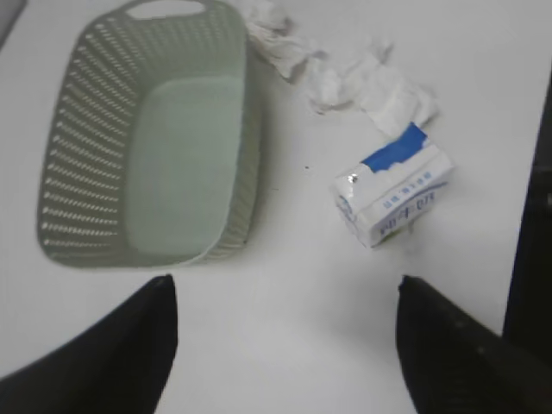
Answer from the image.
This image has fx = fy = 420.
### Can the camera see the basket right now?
Yes

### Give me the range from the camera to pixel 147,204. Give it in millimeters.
396 mm

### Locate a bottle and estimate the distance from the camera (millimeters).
No bottle in view

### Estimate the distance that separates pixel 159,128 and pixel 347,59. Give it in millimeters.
191 mm

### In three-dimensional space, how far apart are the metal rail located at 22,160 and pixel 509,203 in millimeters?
Not in this picture

